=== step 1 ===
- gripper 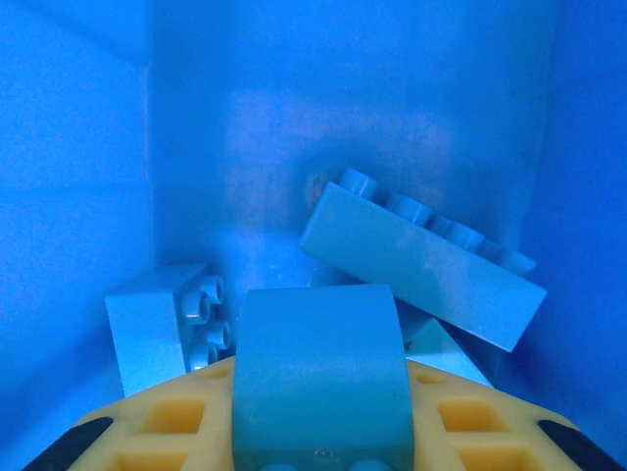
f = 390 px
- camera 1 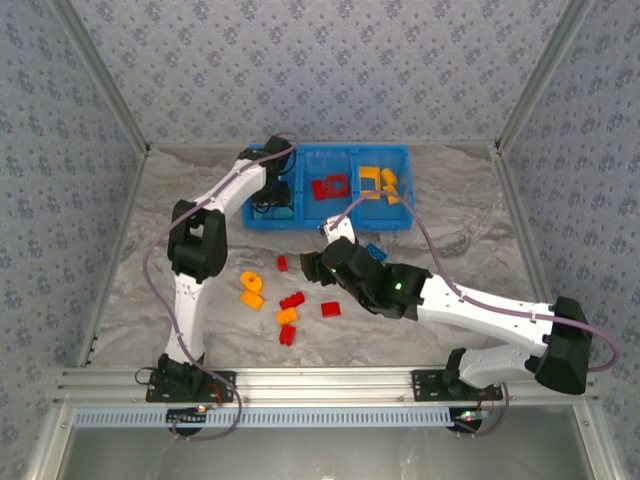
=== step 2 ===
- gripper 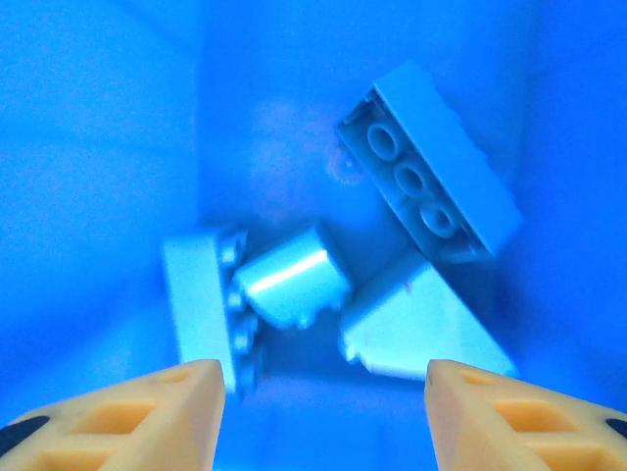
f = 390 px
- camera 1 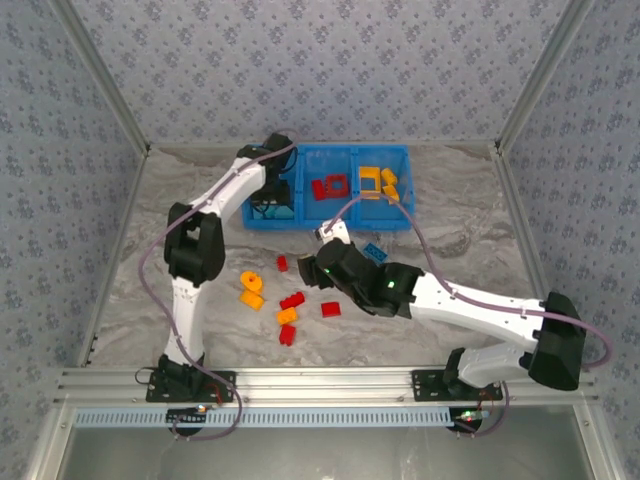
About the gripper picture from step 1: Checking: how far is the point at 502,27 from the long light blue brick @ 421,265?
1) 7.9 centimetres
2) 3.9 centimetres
1
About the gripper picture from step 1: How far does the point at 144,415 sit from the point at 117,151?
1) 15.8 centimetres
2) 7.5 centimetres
2
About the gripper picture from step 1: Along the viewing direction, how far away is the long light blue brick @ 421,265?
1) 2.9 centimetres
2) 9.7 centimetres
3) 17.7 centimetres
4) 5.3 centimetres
2
